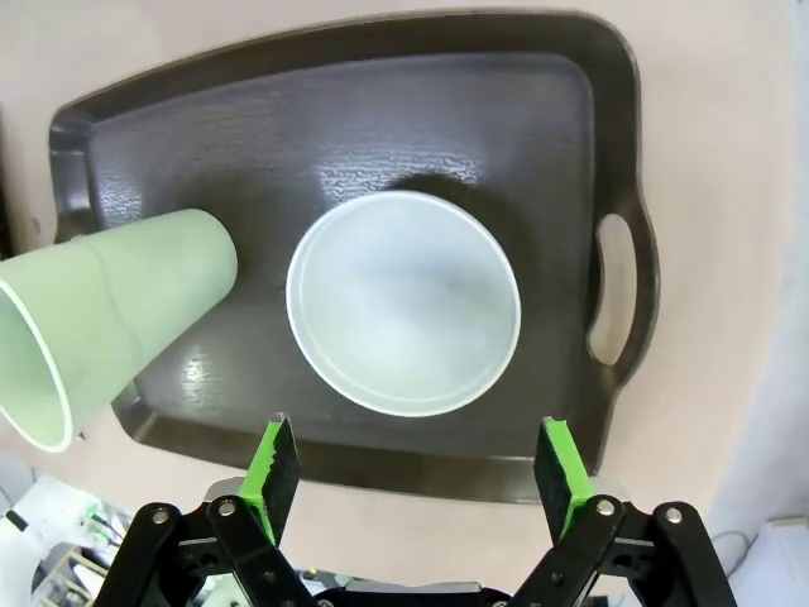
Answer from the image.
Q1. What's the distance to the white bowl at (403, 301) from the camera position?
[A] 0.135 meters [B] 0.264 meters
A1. B

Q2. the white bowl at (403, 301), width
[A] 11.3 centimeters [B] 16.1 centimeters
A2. A

